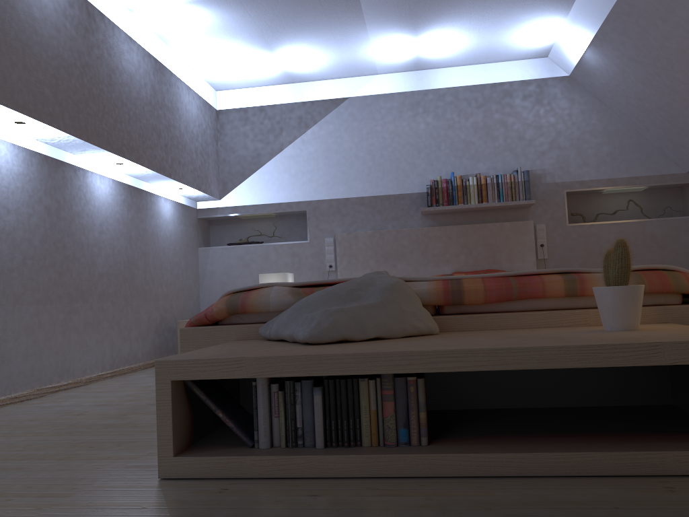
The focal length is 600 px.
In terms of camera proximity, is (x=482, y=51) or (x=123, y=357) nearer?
(x=123, y=357)

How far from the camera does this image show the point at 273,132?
5375 mm

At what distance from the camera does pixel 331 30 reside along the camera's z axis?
4.35 metres

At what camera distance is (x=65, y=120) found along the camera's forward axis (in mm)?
3133

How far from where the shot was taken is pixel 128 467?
1669mm

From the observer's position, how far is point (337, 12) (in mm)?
4073

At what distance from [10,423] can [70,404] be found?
413 mm

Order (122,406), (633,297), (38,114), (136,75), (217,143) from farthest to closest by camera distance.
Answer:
(217,143), (136,75), (38,114), (122,406), (633,297)

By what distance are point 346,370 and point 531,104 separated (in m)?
4.22

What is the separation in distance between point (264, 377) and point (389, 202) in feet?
12.5

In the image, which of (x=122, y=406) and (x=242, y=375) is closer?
(x=242, y=375)

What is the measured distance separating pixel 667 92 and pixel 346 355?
3722 millimetres

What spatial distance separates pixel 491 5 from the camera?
4.08m

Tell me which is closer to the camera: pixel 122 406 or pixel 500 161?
pixel 122 406

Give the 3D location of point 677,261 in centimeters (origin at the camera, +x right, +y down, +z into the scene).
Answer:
(269, 2, 482)

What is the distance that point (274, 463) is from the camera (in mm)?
1495

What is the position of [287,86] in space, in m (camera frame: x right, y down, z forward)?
(-0.51, -1.55, 5.38)

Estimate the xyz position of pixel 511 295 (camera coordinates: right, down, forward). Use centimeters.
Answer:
(60, 13, 214)

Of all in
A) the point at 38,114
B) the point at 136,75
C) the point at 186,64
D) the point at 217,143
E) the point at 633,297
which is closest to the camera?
the point at 633,297

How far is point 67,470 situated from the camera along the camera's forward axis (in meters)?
1.67

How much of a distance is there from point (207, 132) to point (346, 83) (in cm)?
130

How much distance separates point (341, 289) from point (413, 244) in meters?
3.06

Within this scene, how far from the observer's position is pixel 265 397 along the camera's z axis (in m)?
1.58
